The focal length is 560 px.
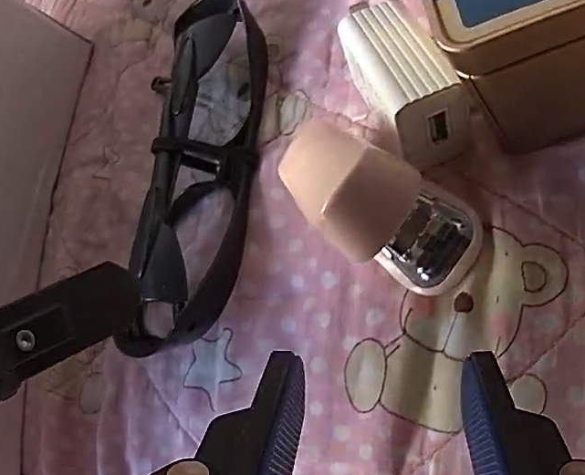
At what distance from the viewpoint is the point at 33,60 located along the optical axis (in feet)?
0.944

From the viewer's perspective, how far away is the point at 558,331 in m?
0.123

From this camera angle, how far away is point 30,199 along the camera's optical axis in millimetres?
283

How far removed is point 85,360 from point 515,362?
18.3 centimetres

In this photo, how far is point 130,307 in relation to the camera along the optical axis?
15.2 cm

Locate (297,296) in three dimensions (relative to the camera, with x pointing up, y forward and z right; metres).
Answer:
(-0.018, 0.174, 0.002)

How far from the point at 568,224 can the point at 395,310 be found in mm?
52

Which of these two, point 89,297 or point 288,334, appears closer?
point 89,297

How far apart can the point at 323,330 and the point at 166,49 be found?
172mm

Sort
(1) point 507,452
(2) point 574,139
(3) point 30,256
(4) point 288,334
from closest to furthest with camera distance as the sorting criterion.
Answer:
(1) point 507,452, (2) point 574,139, (4) point 288,334, (3) point 30,256

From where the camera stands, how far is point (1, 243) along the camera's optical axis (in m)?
0.266

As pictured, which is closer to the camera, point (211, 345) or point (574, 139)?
point (574, 139)

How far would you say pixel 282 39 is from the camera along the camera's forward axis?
216 mm

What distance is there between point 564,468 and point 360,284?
0.303 feet

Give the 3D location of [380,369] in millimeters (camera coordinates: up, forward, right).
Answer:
(-36, 150, 23)

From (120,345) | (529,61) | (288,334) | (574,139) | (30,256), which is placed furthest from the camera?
(30,256)

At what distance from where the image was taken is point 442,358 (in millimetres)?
140

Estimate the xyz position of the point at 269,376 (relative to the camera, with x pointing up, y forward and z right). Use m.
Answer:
(-0.029, 0.114, -0.005)

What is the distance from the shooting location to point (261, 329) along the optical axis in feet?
0.587

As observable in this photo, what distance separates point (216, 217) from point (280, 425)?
117 millimetres

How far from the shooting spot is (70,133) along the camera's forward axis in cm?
30.8

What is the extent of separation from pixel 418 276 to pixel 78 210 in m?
0.188
